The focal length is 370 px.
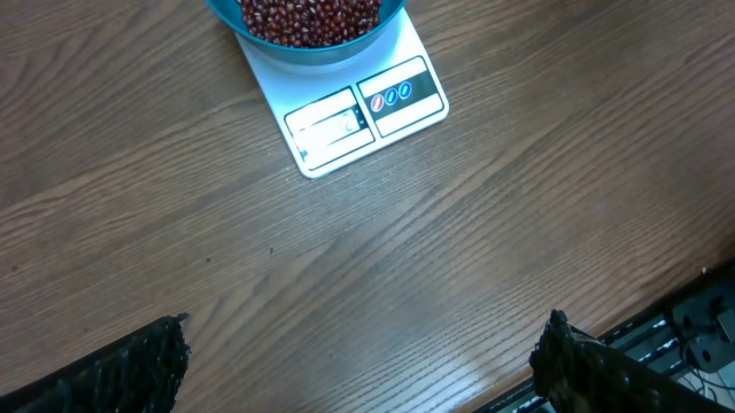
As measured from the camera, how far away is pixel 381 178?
357mm

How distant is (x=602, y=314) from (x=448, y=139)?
228mm

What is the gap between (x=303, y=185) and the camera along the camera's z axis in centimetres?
35.1

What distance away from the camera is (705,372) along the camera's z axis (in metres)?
0.333

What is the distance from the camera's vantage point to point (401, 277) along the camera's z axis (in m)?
0.352

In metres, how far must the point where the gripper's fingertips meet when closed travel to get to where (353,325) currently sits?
0.262

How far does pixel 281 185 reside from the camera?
0.350 meters

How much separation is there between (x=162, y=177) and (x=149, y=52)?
0.121m

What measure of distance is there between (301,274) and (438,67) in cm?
24.1

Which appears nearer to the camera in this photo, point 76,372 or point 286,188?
point 76,372

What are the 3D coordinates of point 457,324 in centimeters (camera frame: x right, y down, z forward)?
(8.4, 11.0, 35.2)

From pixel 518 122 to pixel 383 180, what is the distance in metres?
0.148

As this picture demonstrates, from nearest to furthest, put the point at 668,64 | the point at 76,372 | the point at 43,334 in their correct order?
the point at 76,372 → the point at 43,334 → the point at 668,64

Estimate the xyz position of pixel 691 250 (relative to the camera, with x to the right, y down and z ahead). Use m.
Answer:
(0.327, 0.043, 0.373)

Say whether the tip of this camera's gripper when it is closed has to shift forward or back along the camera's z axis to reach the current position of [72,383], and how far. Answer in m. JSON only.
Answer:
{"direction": "back", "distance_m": 0.033}

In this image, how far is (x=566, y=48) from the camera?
37.9 centimetres

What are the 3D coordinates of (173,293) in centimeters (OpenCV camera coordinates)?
(-17.7, 7.8, 33.7)

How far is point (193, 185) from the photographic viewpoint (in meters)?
0.345

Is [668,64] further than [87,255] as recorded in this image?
Yes

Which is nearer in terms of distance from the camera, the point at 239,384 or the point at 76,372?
the point at 76,372

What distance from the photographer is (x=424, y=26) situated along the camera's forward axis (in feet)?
1.214

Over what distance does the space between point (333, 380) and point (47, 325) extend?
0.259 m

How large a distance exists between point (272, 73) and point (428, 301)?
254mm

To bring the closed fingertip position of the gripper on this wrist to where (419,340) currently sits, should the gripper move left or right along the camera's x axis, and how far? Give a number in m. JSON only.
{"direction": "right", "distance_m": 0.049}

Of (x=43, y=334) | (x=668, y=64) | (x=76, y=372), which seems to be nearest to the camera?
(x=76, y=372)

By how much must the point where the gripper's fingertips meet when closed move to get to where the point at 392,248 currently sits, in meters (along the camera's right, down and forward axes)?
(0.023, 0.005, 0.258)

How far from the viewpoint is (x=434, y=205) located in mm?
358
